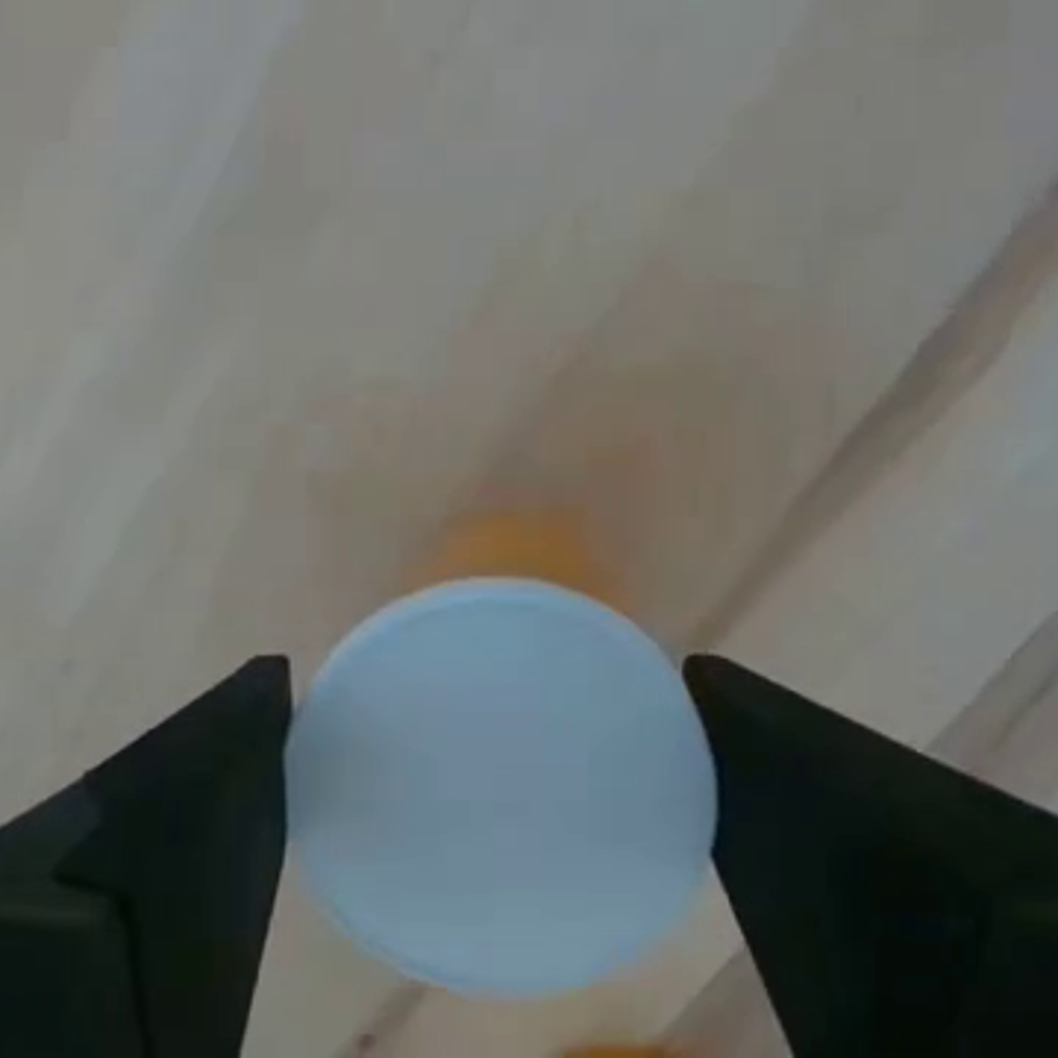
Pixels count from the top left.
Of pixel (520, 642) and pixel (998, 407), pixel (520, 642) is higher.
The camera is 16.6 centimetres above the table.
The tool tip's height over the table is 6.3 centimetres.
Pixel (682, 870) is 7.6 centimetres above the table.
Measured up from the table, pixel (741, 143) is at 0.0 centimetres.
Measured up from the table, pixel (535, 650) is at 7.3 centimetres.
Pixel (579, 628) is 7.2 centimetres above the table.
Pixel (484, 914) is 7.6 centimetres above the table.
